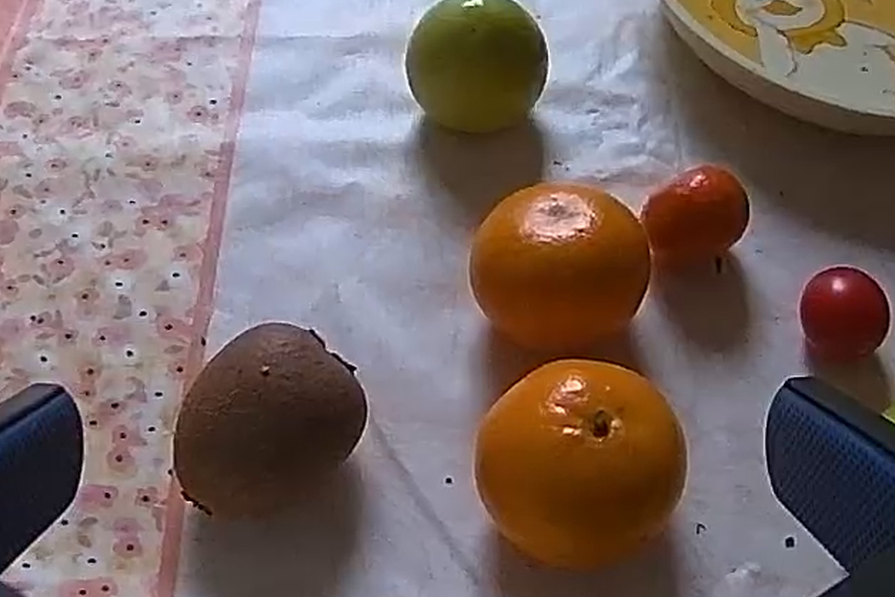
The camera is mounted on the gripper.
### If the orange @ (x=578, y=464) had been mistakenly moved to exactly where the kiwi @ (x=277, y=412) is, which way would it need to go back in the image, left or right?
right

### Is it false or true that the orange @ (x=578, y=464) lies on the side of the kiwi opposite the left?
true

